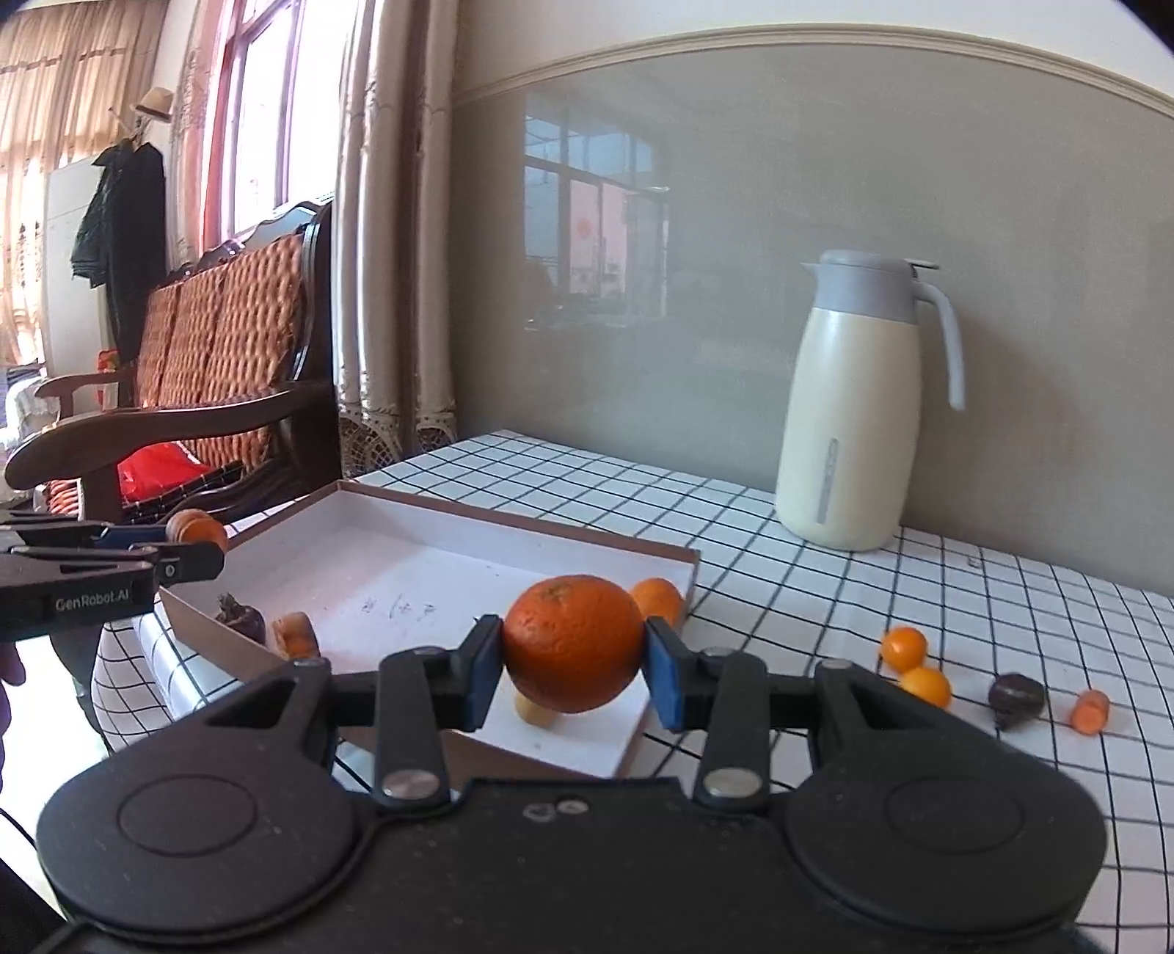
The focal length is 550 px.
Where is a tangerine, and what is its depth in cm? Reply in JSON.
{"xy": [572, 634], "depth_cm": 12.2}
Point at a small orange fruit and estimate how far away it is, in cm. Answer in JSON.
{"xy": [902, 647], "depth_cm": 30.0}
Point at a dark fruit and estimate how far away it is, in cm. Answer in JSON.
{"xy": [234, 614], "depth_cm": 30.8}
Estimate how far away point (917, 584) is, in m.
0.41
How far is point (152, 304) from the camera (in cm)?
156.3
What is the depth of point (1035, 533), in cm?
43.9
